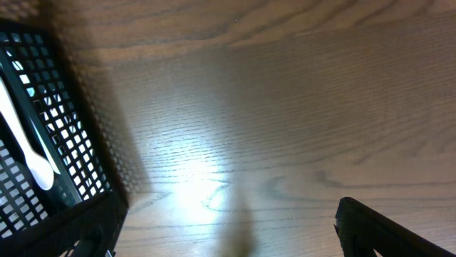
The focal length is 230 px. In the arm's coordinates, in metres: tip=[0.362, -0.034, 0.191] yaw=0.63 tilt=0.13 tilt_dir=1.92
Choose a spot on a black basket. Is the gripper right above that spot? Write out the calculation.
Black basket: pixel (53, 111)
Going straight down, the gripper lands at: (221, 106)
Error right in the image ~ -0.170 m
Error up in the image ~ 0.008 m, after correcting for the viewing angle (in raw pixels, the point is below the landing spot)
Image right, in the arm's axes = (cos(yaw), sin(yaw)) = (cos(0.63), sin(0.63)) = (0.808, 0.589)
Image up, in the arm's axes = (-sin(yaw), cos(yaw)) = (-0.589, 0.808)
Move = error right * image right + error up * image up = -0.170 * (0.808, 0.589) + 0.008 * (-0.589, 0.808) = (-0.142, -0.094) m
Goal = tip + move = (0.362, -0.034) + (-0.142, -0.094) = (0.220, -0.128) m
Length of the move = sqrt((-0.142)**2 + (-0.094)**2) = 0.170 m
Lined up (within 0.02 m)? 0.170 >= 0.02, so no
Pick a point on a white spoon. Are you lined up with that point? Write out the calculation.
White spoon: pixel (40, 168)
Going straight down, the gripper lands at: (221, 106)
Error right in the image ~ -0.239 m
Error up in the image ~ -0.080 m
Image right, in the arm's axes = (cos(yaw), sin(yaw)) = (cos(0.63), sin(0.63)) = (0.808, 0.589)
Image up, in the arm's axes = (-sin(yaw), cos(yaw)) = (-0.589, 0.808)
Move = error right * image right + error up * image up = -0.239 * (0.808, 0.589) + (-0.080) * (-0.589, 0.808) = (-0.146, -0.205) m
Goal = tip + move = (0.362, -0.034) + (-0.146, -0.205) = (0.216, -0.239) m
Length of the move = sqrt((-0.146)**2 + (-0.205)**2) = 0.252 m
Lined up (within 0.02 m)? 0.252 >= 0.02, so no
